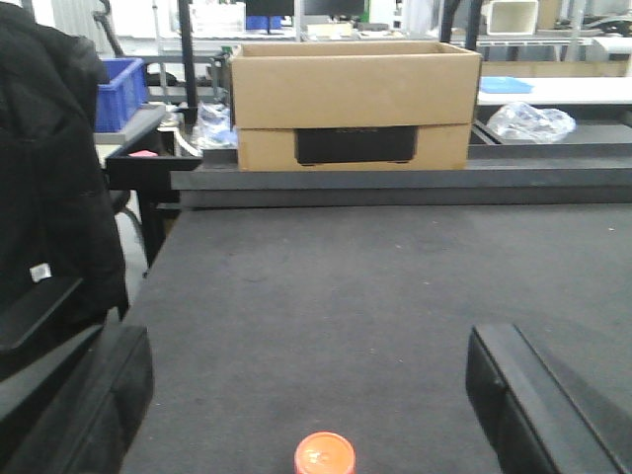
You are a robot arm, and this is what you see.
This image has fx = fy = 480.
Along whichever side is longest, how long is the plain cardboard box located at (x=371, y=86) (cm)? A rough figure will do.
about 44 centimeters

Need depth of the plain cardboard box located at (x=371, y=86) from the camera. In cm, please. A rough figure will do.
about 87 centimeters

